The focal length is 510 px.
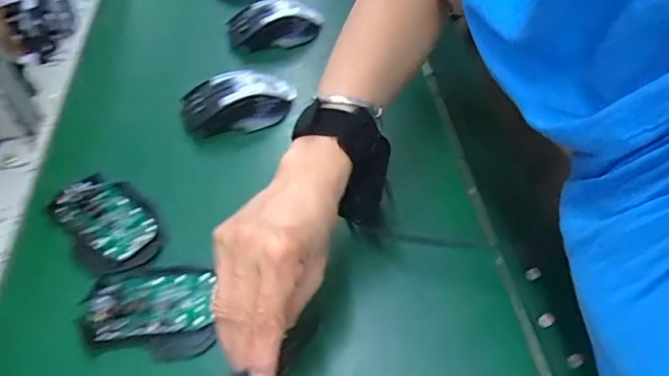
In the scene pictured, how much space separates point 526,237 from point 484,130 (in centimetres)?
17.4

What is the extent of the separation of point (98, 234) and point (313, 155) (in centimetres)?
21.4

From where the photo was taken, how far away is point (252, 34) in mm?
595

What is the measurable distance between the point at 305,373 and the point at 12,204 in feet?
1.073

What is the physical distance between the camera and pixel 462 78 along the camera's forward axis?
2.243 feet

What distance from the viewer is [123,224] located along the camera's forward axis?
0.443 meters

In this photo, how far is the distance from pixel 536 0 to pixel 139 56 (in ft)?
1.636

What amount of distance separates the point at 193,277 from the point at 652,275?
0.311 meters

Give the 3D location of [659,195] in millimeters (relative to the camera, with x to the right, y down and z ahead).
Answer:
(139, 3, 217)

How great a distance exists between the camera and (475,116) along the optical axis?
72.7 centimetres

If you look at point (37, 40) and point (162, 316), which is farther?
point (37, 40)

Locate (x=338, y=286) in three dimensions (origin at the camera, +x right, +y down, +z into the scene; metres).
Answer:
(0.003, 0.074, 0.384)

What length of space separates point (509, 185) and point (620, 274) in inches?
21.45

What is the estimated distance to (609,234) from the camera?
0.239 m

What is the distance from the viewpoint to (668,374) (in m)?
0.214

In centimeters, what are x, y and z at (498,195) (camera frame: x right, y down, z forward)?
(24.5, 1.0, 75.9)

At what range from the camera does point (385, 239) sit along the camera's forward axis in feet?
1.332

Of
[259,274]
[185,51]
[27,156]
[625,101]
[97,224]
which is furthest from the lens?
[185,51]

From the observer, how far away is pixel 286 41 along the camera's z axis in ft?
1.994

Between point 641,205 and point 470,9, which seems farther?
point 470,9

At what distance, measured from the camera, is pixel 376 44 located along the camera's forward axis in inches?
14.78

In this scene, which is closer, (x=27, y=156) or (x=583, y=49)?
(x=583, y=49)

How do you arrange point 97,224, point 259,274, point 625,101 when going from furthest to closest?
1. point 97,224
2. point 259,274
3. point 625,101
